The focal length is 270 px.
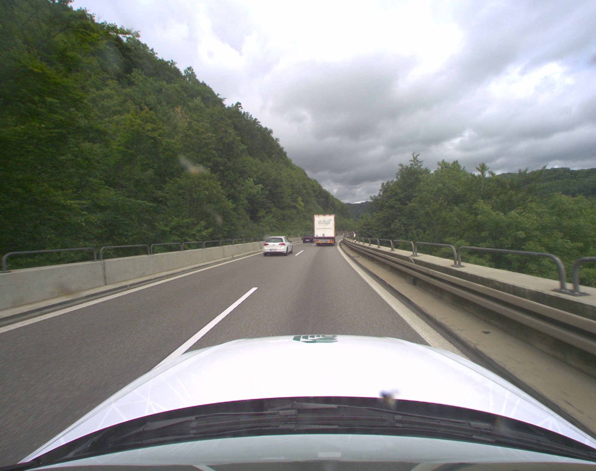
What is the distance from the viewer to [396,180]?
197 ft

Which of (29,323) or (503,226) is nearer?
(29,323)

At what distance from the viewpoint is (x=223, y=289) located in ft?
25.3

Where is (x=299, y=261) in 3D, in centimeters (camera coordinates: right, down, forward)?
(13, 146, 1543)

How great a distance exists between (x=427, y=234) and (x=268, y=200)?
48.0m

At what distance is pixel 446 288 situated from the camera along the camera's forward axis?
4898 millimetres

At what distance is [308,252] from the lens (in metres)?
22.1

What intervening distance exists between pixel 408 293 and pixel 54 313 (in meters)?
7.51

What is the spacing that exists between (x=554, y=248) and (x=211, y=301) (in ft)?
57.4

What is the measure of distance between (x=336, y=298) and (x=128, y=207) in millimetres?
16188

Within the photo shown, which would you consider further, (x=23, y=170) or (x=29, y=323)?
(x=23, y=170)

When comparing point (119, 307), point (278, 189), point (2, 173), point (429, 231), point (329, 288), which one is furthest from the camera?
point (278, 189)

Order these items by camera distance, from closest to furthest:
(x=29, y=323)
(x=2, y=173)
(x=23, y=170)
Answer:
(x=29, y=323)
(x=2, y=173)
(x=23, y=170)

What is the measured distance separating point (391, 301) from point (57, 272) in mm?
7947

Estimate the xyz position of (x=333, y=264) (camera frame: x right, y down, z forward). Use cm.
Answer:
(181, 143, 1315)

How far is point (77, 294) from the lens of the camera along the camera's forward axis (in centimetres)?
689

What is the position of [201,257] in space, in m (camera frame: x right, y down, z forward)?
(-5.03, 1.17, 14.51)

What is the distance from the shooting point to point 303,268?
11907mm

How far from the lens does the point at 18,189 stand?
953 centimetres

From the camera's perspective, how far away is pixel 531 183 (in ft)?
52.8

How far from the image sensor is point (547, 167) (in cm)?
1630

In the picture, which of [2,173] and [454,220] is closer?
[2,173]

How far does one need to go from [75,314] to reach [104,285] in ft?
8.48
